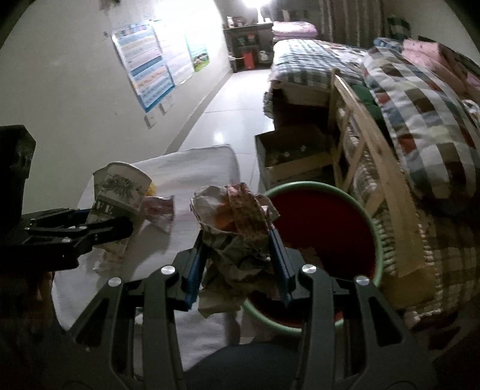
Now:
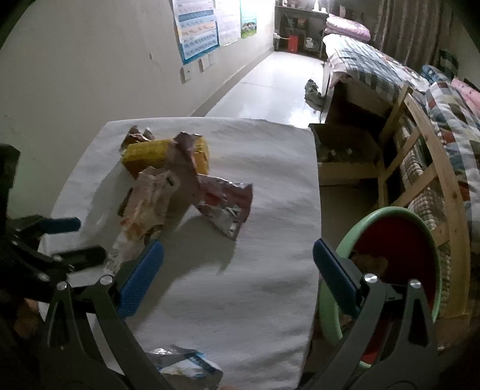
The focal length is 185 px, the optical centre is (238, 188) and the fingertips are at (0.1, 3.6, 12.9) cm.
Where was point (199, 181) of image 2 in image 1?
[144, 201]
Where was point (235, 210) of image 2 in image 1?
[168, 215]
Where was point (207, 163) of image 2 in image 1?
[152, 190]
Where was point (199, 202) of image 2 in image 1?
[145, 214]
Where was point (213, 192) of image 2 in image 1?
[153, 206]
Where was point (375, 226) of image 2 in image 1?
[277, 203]
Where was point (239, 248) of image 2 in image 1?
[172, 239]
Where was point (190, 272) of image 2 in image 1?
[145, 259]
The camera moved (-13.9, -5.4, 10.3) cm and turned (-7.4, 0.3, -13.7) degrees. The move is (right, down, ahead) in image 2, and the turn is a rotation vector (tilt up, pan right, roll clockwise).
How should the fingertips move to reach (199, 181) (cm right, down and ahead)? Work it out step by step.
Same point in image 1: (144, 201)
Lens distortion: too large to triangulate
Depth by eye ≈ 21.4 cm
Right of the camera = (x - centre x) × depth / focal length = (199 - 238) × 21.4 / 185 = -4.5 cm
Down from the camera = (y - centre y) × depth / focal length = (181 - 188) × 21.4 / 185 = -0.8 cm
Offset = (right, down, depth) - fingertips = (-4.5, -0.8, 21.4) - (0.1, 3.6, 12.9) = (-4.6, -4.4, 8.5) cm
Between the fingers? no
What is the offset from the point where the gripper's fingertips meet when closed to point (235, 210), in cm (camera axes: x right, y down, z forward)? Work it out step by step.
Same point in image 1: (168, 215)
Lens distortion: too large to triangulate
Depth by eye ≈ 23.6 cm
Right of the camera = (x - centre x) × depth / focal length = (235 - 238) × 23.6 / 185 = -0.4 cm
Down from the camera = (y - centre y) × depth / focal length = (210 - 188) × 23.6 / 185 = 2.8 cm
Offset = (right, down, depth) - fingertips = (-0.4, 2.8, 23.6) - (0.1, 3.6, 12.9) = (-0.5, -0.8, 10.7) cm
Between the fingers? no
